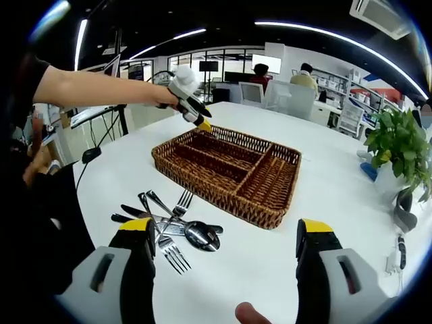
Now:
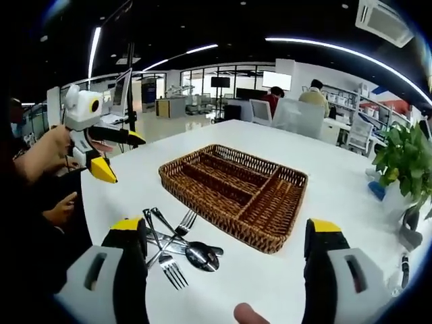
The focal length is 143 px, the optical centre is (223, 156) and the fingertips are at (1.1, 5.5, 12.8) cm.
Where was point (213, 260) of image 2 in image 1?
[213, 239]
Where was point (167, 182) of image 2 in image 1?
[160, 163]
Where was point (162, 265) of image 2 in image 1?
[162, 249]
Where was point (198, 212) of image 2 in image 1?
[194, 191]
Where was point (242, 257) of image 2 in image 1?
[241, 235]
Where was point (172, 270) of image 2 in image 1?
[173, 254]
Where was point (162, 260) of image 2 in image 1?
[161, 242]
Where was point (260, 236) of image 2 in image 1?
[259, 211]
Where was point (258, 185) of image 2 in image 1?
[253, 162]
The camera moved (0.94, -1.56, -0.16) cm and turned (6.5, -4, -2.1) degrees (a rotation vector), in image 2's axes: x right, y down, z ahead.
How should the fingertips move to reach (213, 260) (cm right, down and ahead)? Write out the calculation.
Same point in image 1: (213, 239)
Lens distortion: too large to triangulate
Depth ≈ 19.3 cm
Right of the camera ≈ -1.7 cm
Down from the camera ≈ 17.3 cm
From the fingertips = (right, down, depth) - fingertips = (-1.7, 17.3, 19.3) - (1.1, 5.5, 12.8) = (-2.8, 11.8, 6.5) cm
Between the fingers? no
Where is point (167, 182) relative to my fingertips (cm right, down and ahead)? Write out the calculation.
Same point in image 1: (160, 163)
Lens distortion: small
With the camera's turn undone = (160, 163) rotated by (-6.5, 4, 2.1) degrees = (170, 177)
Parallax in y = 177 - 182 = -5 px, too small to triangulate
Depth ≈ 34.3 cm
Right of the camera ≈ -14.5 cm
Down from the camera ≈ 6.6 cm
From the fingertips = (right, down, depth) - fingertips = (-14.5, 6.6, 34.3) - (1.1, 5.5, 12.8) = (-15.6, 1.1, 21.5) cm
Between the fingers? no
